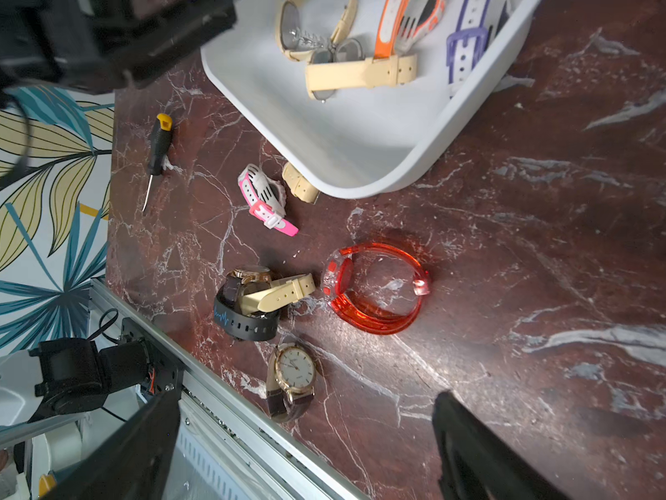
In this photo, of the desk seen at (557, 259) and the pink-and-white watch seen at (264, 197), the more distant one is the pink-and-white watch.
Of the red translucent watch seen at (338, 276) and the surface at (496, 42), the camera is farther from the red translucent watch seen at (338, 276).
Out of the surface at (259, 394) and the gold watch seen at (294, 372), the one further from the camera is the surface at (259, 394).
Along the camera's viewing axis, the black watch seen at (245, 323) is twenty-four centimetres out.
